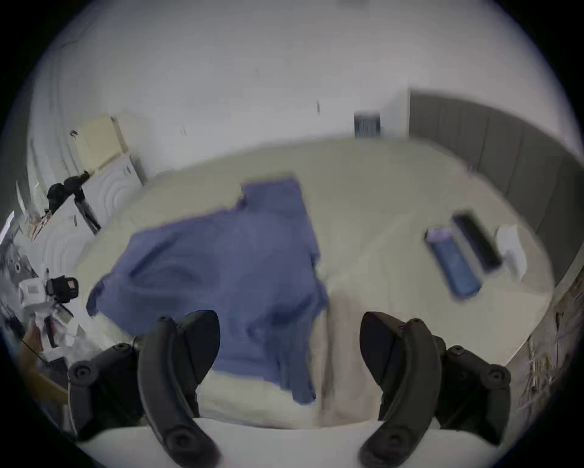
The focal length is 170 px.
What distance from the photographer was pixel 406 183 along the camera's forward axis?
1.280ft

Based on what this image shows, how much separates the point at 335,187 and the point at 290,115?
0.803m

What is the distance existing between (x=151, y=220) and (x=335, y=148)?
2.634ft

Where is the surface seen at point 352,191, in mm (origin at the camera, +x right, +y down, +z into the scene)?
(149, -104, 399)

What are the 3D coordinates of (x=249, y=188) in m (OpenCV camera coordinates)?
(-0.121, -0.132, 0.475)

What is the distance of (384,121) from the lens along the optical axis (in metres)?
0.873

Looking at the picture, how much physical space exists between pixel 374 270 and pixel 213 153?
1278 mm

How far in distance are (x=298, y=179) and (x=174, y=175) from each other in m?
1.005

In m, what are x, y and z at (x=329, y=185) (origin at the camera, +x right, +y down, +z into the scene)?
(0.099, -0.130, 0.438)

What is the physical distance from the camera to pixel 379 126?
90.2 cm

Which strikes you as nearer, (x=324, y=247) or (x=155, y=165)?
(x=324, y=247)

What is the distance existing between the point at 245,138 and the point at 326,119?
0.547 meters

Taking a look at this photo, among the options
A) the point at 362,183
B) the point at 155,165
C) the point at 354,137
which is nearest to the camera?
the point at 362,183

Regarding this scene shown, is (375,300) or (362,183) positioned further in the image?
(362,183)

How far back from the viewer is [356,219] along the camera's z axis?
33.0 centimetres

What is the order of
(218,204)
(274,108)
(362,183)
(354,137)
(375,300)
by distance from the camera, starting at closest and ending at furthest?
(375,300) < (362,183) < (218,204) < (354,137) < (274,108)

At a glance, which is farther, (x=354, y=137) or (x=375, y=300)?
(x=354, y=137)

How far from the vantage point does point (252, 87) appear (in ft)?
2.600

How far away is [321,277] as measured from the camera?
256 mm

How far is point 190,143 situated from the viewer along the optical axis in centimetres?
103.9

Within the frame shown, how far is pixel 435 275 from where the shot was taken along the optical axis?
216 mm

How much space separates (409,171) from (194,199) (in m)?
0.718

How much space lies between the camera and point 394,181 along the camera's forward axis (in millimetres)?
405
